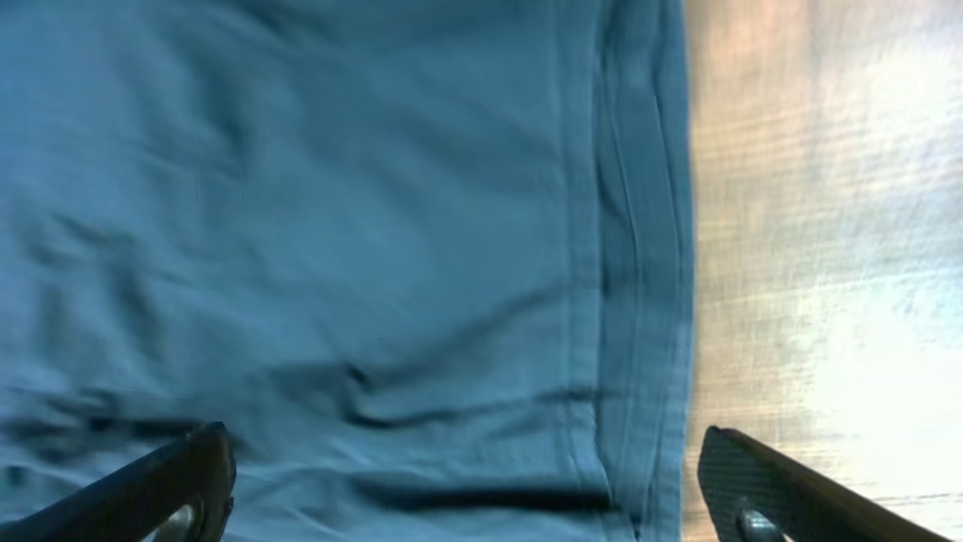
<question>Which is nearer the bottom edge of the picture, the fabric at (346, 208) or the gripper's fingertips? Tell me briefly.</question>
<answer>The gripper's fingertips are nearer the bottom of the picture than the fabric at (346, 208).</answer>
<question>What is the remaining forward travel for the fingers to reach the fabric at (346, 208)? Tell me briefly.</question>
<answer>The fabric at (346, 208): 4.5 inches.</answer>
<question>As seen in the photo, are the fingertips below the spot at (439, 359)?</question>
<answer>Yes.</answer>
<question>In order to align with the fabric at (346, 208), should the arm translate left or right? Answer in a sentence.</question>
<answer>It's left for the fabric at (346, 208).</answer>
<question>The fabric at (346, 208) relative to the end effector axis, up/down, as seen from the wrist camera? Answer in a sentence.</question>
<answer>I'd say 0.5 inches up.</answer>
